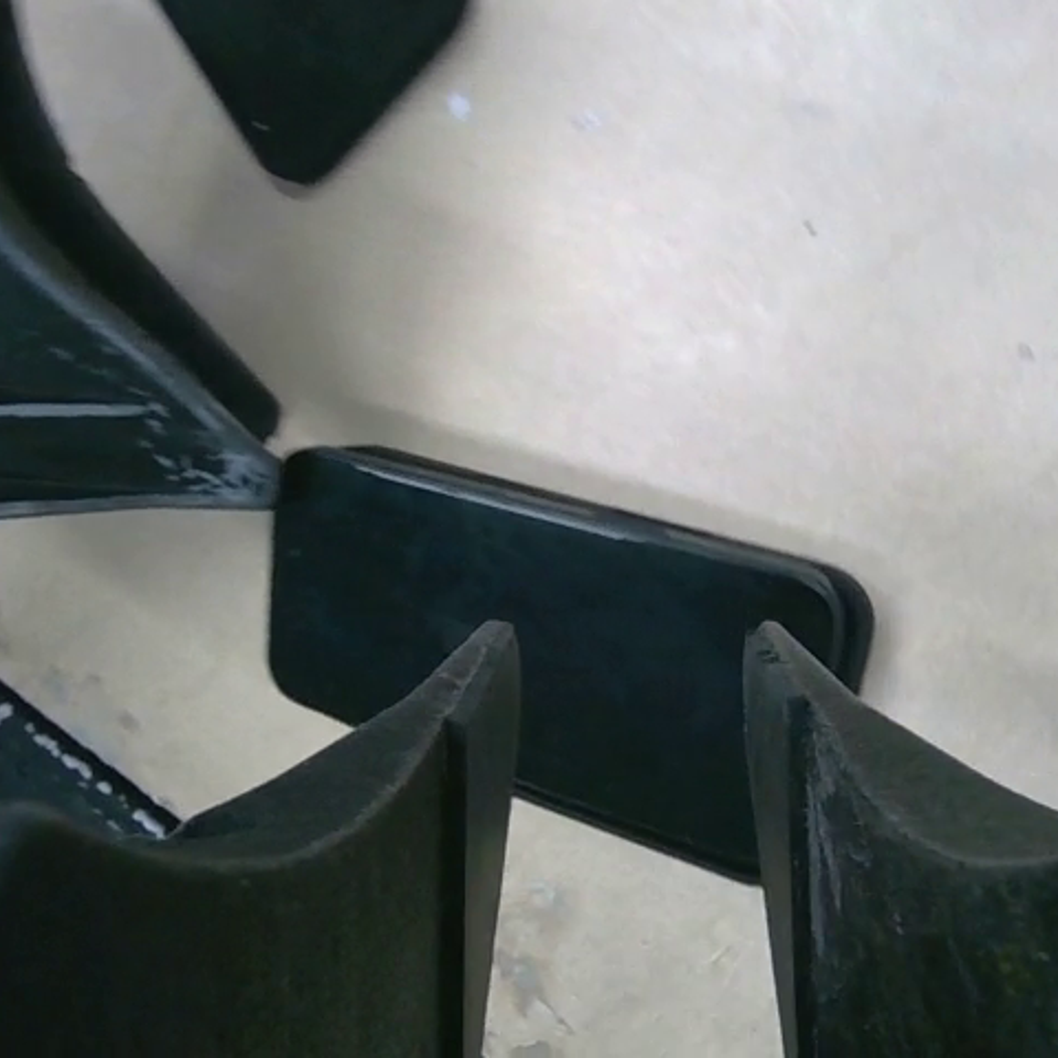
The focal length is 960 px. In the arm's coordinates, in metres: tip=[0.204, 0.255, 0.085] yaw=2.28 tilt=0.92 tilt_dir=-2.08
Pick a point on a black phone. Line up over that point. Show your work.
Black phone: at (426, 549)
Where the gripper would land: (755, 602)
Offset right in the picture ≈ -0.081 m
Offset up in the picture ≈ 0.010 m
Picture right, in the arm's axes = (cos(yaw), sin(yaw)) = (cos(2.28), sin(2.28)) = (-0.651, 0.759)
Picture up, in the arm's axes = (-sin(yaw), cos(yaw)) = (-0.759, -0.651)
Move = offset right × picture right + offset up × picture up = -0.081 × (-0.651, 0.759) + 0.010 × (-0.759, -0.651) = (0.045, -0.068) m
Goal = tip + move = (0.204, 0.255) + (0.045, -0.068) = (0.249, 0.187) m
Distance to move = √(0.045² + (-0.068)²) = 0.082 m
Lined up before moving (within 0.02 m)? 0.082 ≥ 0.02, so no
